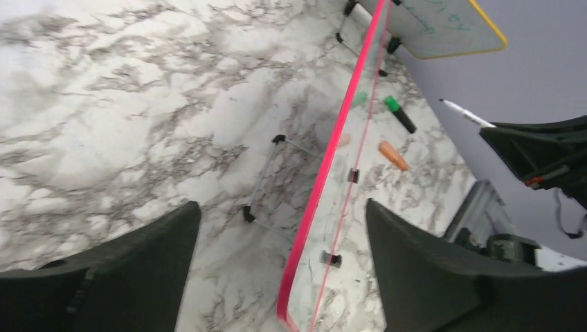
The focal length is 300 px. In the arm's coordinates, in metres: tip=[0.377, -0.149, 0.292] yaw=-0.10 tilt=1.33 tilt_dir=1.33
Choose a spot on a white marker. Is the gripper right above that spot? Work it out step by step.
White marker: at (463, 111)
Where the gripper would land: (175, 264)
Offset right in the image: about 0.301 m
Offset up in the image: about 0.193 m
Image right, in the arm's axes = (cos(yaw), sin(yaw)) = (cos(-0.10), sin(-0.10)) = (0.995, -0.100)
Image up, in the arm's axes = (-sin(yaw), cos(yaw)) = (0.100, 0.995)
Move = offset right * image right + offset up * image up = 0.301 * (0.995, -0.100) + 0.193 * (0.100, 0.995) = (0.319, 0.162) m
Target = tip + move = (0.377, -0.149) + (0.319, 0.162) = (0.696, 0.013) m
Length of the move = sqrt(0.319^2 + 0.162^2) = 0.358 m
Lined up (within 0.02 m)? 0.358 >= 0.02, so no
